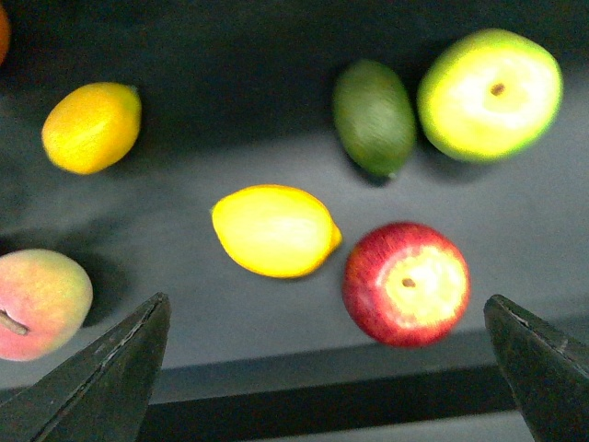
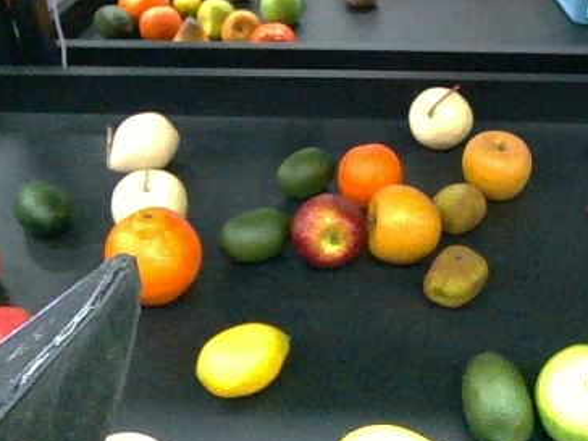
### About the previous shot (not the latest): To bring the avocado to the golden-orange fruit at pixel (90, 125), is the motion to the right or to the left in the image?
left

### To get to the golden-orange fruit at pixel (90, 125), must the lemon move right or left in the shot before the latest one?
left

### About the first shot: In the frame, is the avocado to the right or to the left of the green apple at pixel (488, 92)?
left

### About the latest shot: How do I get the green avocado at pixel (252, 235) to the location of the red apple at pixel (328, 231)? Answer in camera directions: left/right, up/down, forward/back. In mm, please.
right: 82, up: 6, back: 19

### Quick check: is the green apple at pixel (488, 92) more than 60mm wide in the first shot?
Yep

